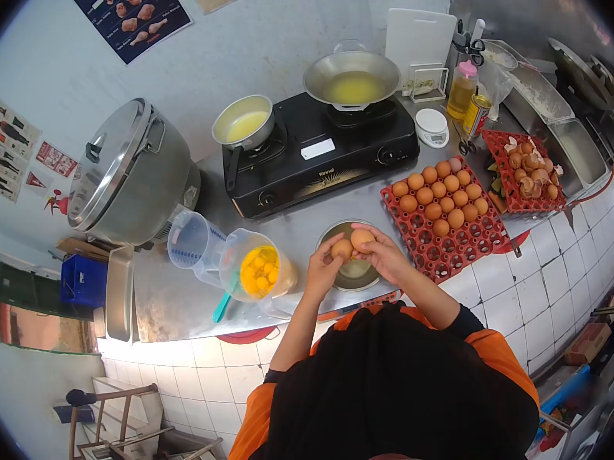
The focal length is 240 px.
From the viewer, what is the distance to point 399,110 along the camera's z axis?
1.947 feet

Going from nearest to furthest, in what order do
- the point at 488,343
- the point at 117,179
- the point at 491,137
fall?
the point at 488,343 → the point at 117,179 → the point at 491,137

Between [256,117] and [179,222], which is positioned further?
[256,117]

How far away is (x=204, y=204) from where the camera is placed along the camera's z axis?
863 millimetres

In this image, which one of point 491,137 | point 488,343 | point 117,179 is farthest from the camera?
point 491,137

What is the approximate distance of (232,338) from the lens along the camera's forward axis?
0.884 meters

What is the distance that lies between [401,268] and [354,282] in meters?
0.175

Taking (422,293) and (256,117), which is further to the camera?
(256,117)

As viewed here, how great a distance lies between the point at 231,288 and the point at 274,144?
0.435 meters

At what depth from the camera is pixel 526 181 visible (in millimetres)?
417

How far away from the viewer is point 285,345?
431mm

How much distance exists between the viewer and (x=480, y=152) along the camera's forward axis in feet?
1.984

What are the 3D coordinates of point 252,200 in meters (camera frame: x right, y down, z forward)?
(-0.157, -0.085, 0.664)

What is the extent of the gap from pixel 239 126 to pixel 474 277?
4.868ft

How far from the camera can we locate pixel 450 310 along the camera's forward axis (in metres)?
0.363

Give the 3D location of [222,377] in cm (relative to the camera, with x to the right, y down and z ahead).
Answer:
(-62.8, 110.6, 142.7)

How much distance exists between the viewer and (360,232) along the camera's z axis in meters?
0.471

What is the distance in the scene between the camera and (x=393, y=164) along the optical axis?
621 millimetres

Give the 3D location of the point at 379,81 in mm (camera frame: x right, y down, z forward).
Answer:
(221, -453, 587)

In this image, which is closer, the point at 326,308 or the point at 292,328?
the point at 292,328

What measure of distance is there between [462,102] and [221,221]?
1014 millimetres

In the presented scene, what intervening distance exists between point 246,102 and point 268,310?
26.16 inches

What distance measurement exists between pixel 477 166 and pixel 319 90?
0.557 meters
